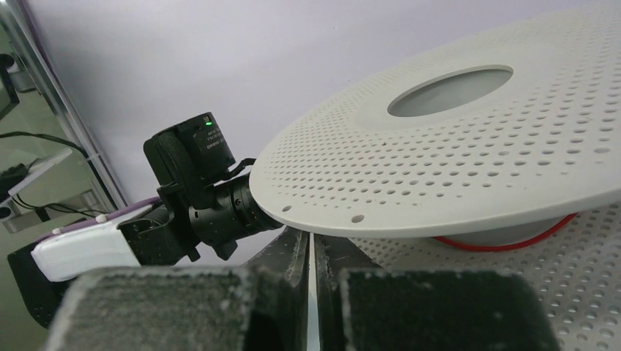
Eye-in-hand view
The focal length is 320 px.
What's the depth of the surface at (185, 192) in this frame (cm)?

28.3 cm.

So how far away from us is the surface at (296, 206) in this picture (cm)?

11.1 cm.

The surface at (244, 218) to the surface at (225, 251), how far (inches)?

2.2 in.

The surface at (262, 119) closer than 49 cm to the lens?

No.

